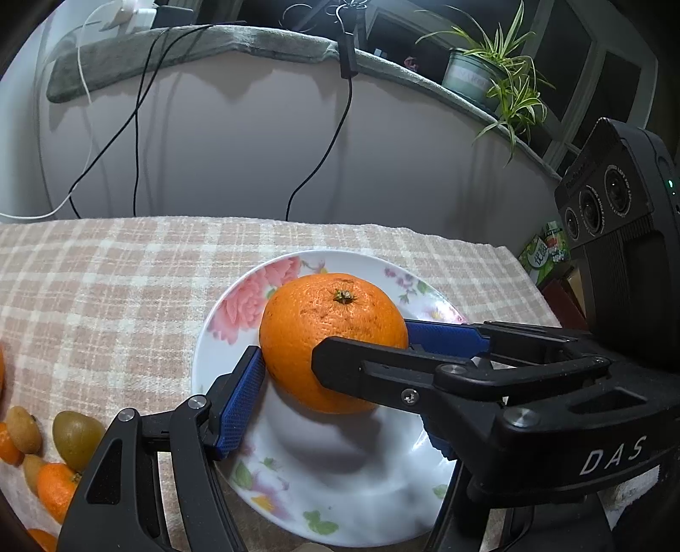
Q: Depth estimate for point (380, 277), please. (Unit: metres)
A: 0.188
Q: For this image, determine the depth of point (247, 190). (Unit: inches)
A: 14.4
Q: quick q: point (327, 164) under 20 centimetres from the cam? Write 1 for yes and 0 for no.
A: 0
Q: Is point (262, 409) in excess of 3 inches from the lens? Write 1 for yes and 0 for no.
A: 1
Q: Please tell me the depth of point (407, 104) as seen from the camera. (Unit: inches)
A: 12.2
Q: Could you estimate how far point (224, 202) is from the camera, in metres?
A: 0.369
